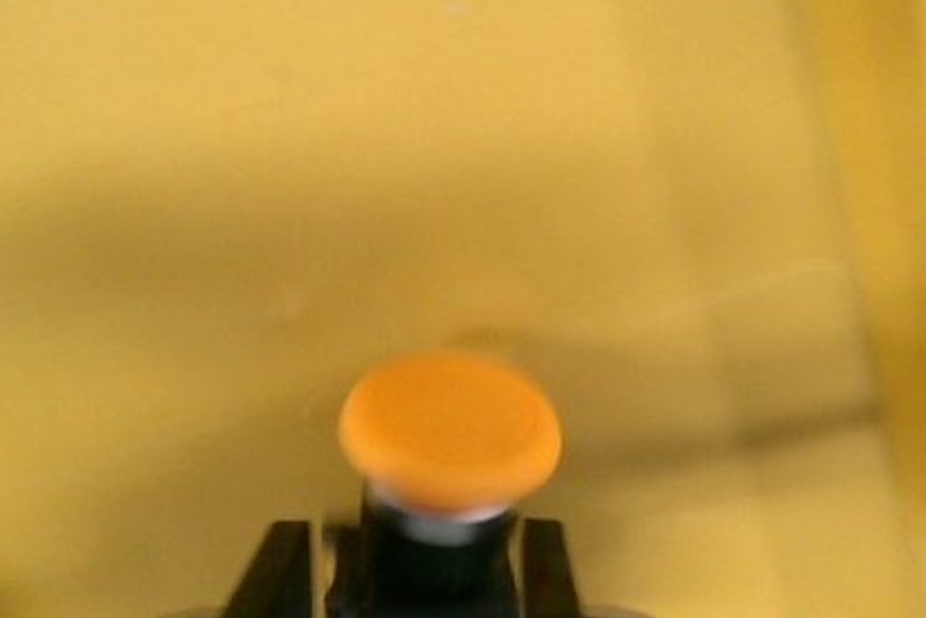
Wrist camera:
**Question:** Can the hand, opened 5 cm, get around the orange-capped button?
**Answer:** Yes.

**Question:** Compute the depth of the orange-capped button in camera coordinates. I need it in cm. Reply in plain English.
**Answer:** It's roughly 14.5 cm from the lens.

